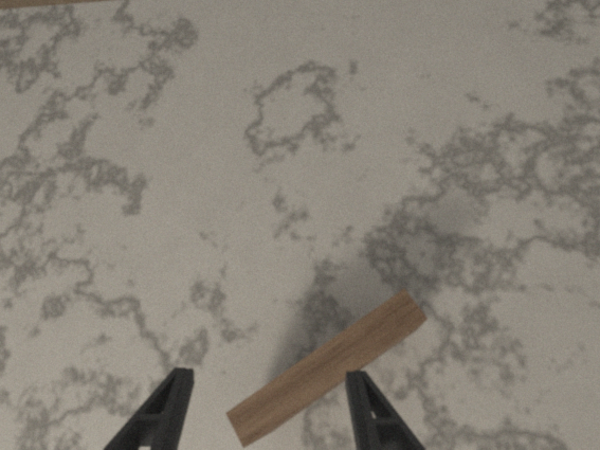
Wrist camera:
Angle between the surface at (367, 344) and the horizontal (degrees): 0
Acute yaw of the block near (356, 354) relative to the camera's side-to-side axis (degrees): 33
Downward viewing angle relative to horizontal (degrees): 71
